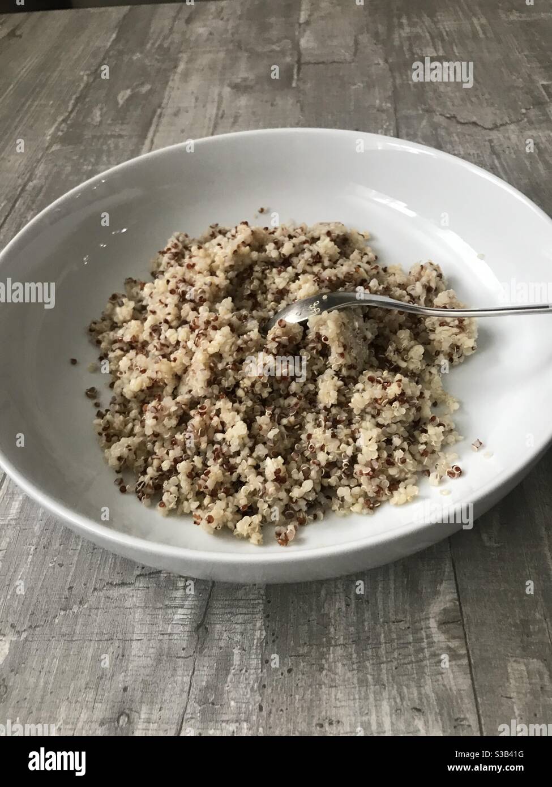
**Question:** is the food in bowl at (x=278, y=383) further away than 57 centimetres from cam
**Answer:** no

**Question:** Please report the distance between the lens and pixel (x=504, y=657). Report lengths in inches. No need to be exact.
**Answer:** Its depth is about 13 inches.

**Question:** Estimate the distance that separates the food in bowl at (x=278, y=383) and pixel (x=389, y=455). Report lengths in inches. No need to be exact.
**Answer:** Around 2 inches, point to point.

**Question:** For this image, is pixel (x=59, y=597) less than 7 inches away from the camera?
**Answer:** no

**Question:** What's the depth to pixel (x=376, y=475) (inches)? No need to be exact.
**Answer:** I'd estimate 14 inches.

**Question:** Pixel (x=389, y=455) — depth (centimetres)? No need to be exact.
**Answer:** Approximately 36 centimetres.

